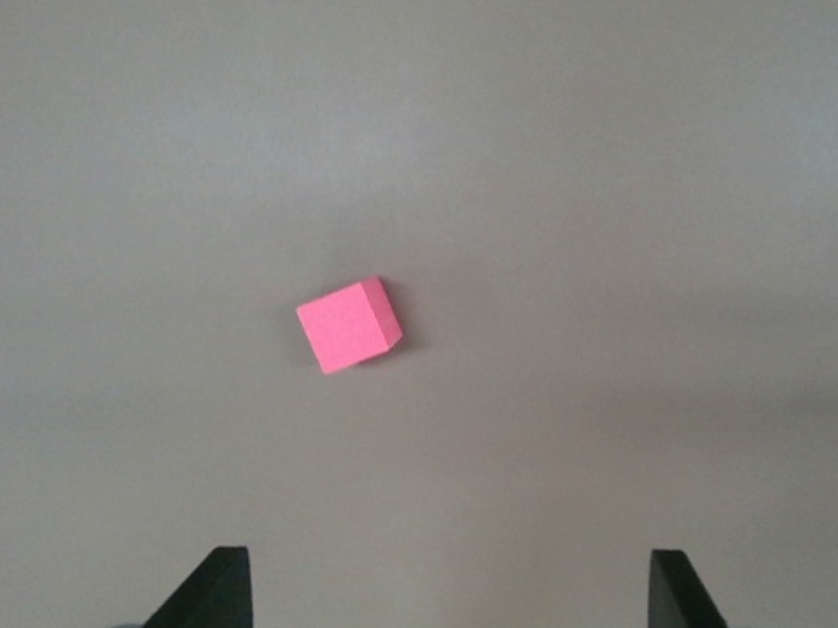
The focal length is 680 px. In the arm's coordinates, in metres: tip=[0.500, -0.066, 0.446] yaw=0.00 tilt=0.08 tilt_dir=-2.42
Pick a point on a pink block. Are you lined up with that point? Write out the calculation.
Pink block: at (352, 326)
Going straight down, the gripper lands at: (509, 332)
Offset right in the picture: about -0.128 m
Offset up in the picture: about 0.014 m
Picture right, in the arm's axes = (cos(yaw), sin(yaw)) = (cos(0.00), sin(0.00)) = (1.000, 0.000)
Picture up, in the arm's axes = (-sin(yaw), cos(yaw)) = (0.000, 1.000)
Move = offset right * picture right + offset up * picture up = -0.128 * (1.000, 0.000) + 0.014 * (0.000, 1.000) = (-0.128, 0.014) m
Target = tip + move = (0.500, -0.066) + (-0.128, 0.014) = (0.372, -0.052) m
Distance to move = sqrt((-0.128)^2 + 0.014^2) = 0.129 m
Lined up (within 0.02 m)? 0.129 >= 0.02, so no
